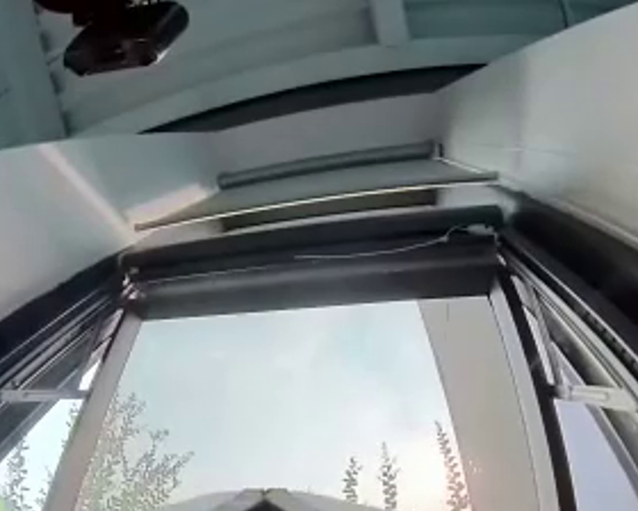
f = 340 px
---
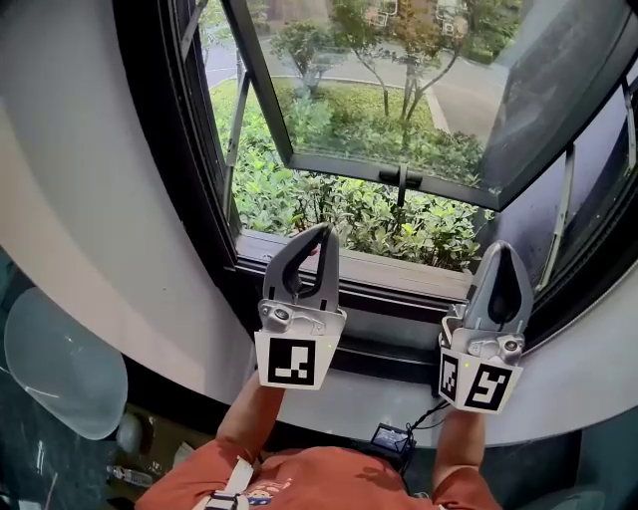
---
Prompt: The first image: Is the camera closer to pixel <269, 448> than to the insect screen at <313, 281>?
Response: yes

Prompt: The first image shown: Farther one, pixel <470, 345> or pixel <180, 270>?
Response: pixel <180, 270>

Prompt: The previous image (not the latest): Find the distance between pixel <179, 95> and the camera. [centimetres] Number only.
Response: 126.7

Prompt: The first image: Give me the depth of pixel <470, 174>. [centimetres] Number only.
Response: 63.7

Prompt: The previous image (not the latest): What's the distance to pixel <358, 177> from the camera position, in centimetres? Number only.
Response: 97.6

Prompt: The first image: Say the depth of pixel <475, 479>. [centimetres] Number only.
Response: 34.8

